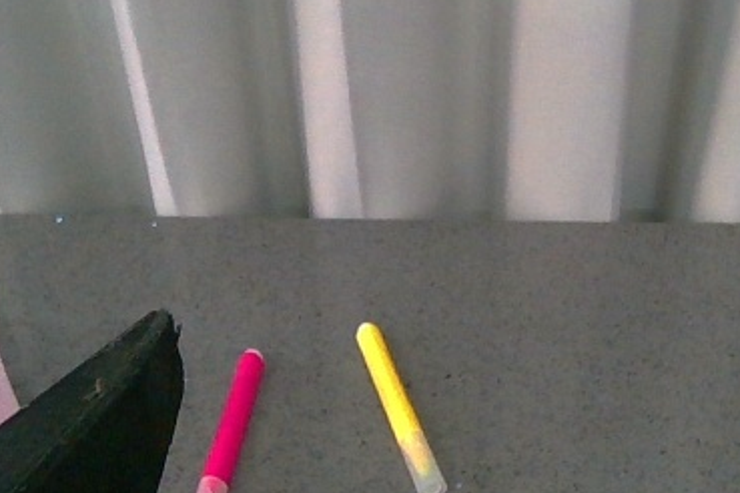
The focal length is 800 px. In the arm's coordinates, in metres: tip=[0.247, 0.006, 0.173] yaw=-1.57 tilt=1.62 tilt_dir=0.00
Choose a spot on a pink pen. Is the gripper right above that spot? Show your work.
Pink pen: at (225, 447)
Going straight down, the gripper lands: below the image
Error right in the image ~ -0.128 m
Error up in the image ~ 0.238 m
Image right, in the arm's axes = (cos(yaw), sin(yaw)) = (cos(-1.57), sin(-1.57)) = (0.001, -1.000)
Image up, in the arm's axes = (-sin(yaw), cos(yaw)) = (1.000, 0.001)
Move = error right * image right + error up * image up = -0.128 * (0.001, -1.000) + 0.238 * (1.000, 0.001) = (0.238, 0.128) m
Target = tip + move = (0.247, 0.006) + (0.238, 0.128) = (0.485, 0.134) m
Distance to move = sqrt(0.238**2 + 0.128**2) = 0.270 m
Lined up (within 0.02 m)? 0.270 >= 0.02, so no
